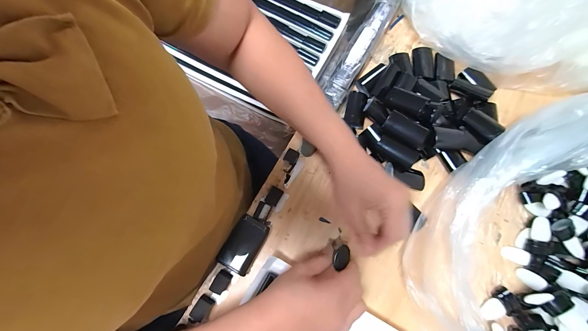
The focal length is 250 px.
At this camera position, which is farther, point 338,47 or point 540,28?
point 338,47

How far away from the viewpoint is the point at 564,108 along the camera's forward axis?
1.142 ft

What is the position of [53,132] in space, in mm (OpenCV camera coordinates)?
(-132, -18, 139)

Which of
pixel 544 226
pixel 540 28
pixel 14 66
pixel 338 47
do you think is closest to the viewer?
pixel 14 66

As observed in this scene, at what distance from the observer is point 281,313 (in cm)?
25.3

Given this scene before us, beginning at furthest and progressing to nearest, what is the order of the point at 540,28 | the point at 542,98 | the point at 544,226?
the point at 542,98
the point at 544,226
the point at 540,28

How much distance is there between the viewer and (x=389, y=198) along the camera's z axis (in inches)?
10.29

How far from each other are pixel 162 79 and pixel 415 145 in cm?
32.6

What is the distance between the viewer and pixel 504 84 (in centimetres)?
43.0

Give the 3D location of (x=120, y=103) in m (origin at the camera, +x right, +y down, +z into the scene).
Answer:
(-0.112, -0.040, 0.164)

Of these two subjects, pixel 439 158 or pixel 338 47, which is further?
pixel 338 47

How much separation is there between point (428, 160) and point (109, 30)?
41.4 centimetres

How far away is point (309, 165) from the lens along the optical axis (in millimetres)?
399

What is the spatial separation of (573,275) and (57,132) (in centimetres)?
55.5

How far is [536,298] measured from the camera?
0.325 metres

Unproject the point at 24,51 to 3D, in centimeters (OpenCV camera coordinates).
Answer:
(-13.4, -5.7, 12.6)

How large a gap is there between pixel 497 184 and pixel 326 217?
0.233m

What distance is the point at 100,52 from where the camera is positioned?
0.506 feet

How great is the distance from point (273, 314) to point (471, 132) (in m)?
0.378

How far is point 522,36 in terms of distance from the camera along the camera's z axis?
1.107 feet

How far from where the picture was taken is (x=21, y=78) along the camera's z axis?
0.123 meters

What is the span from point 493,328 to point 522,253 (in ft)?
0.369

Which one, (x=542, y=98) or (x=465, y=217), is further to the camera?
(x=542, y=98)
